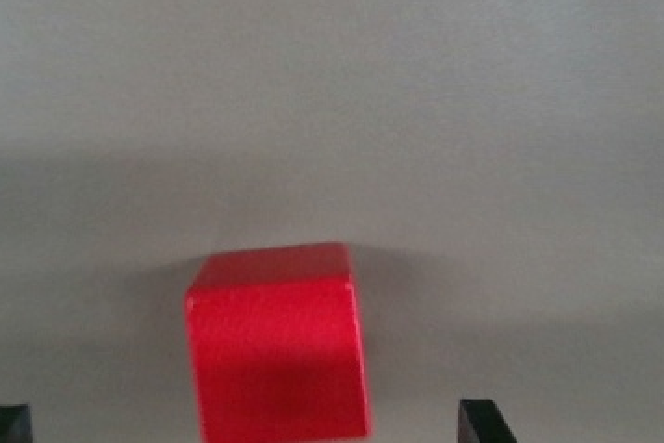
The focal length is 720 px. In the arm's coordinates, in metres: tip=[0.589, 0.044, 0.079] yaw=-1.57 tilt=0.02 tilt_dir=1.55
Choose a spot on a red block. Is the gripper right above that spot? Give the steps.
Red block: at (271, 312)
Going straight down, the gripper lands at: (262, 350)
Gap right in the image ≈ 0.003 m
Gap up in the image ≈ 0.011 m
Image right, in the arm's axes = (cos(yaw), sin(yaw)) = (cos(-1.57), sin(-1.57)) = (0.001, -1.000)
Image up, in the arm's axes = (-sin(yaw), cos(yaw)) = (1.000, 0.001)
Move = gap right × image right + gap up × image up = 0.003 × (0.001, -1.000) + 0.011 × (1.000, 0.001) = (0.011, -0.003) m
Goal = tip + move = (0.589, 0.044) + (0.011, -0.003) = (0.600, 0.041) m
Distance to move = √(0.011² + (-0.003)²) = 0.011 m
Lined up (within 0.02 m)? 0.011 < 0.02, so yes
